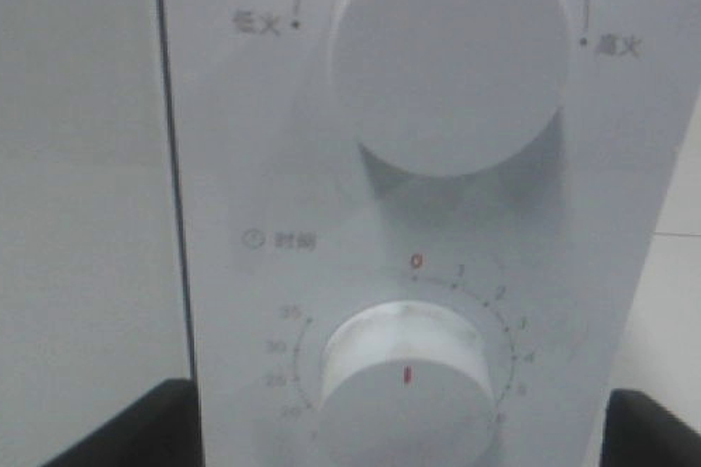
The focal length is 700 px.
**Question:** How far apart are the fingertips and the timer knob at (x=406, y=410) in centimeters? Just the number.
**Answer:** 1.2

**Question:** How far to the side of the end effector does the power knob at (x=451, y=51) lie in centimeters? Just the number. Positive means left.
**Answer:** -0.6

